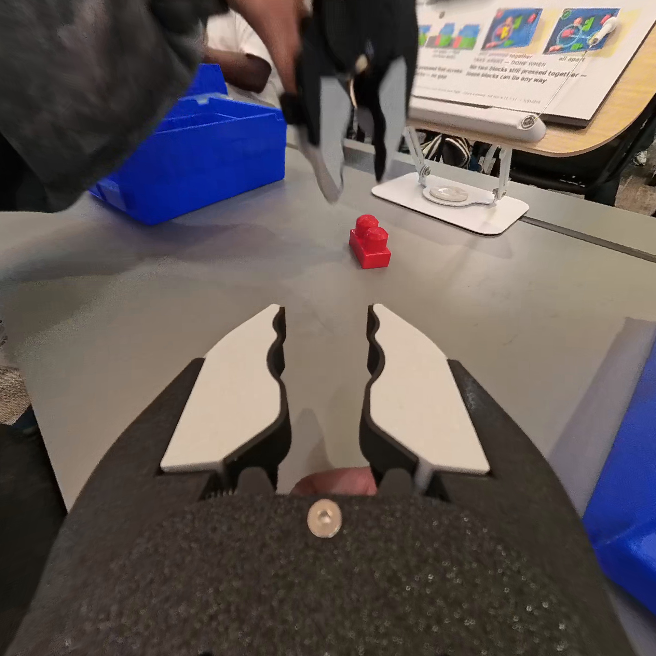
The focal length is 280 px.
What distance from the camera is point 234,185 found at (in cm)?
44.3

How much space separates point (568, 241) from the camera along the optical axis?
379mm

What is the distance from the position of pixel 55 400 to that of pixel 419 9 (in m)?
0.562

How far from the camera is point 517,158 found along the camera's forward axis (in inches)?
58.39

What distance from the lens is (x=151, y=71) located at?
215mm

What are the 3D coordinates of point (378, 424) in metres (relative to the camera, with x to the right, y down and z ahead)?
(0.013, 0.025, 0.071)

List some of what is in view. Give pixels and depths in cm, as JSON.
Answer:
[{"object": "blue bin", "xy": [199, 156], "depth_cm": 37.2}, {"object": "grey table", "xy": [142, 319], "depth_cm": 25.3}, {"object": "red two-stud block", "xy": [370, 245], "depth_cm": 30.5}, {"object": "instruction board", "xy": [525, 53], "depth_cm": 28.6}]

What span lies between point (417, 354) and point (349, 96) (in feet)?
0.700

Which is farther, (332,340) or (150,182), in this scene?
(150,182)

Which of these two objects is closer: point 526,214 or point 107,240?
point 107,240

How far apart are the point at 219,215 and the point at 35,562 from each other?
15.42 inches

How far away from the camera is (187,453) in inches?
2.50

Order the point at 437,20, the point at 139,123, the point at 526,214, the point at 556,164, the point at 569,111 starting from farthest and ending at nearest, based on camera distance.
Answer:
1. the point at 556,164
2. the point at 526,214
3. the point at 437,20
4. the point at 569,111
5. the point at 139,123

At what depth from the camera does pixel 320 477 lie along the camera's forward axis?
165 millimetres

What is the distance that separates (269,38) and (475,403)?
0.269 meters

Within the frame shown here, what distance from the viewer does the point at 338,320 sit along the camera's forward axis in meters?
0.258

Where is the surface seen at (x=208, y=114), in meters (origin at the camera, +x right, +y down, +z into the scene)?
(-0.233, -0.418, 0.540)

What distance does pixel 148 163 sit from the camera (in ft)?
1.082
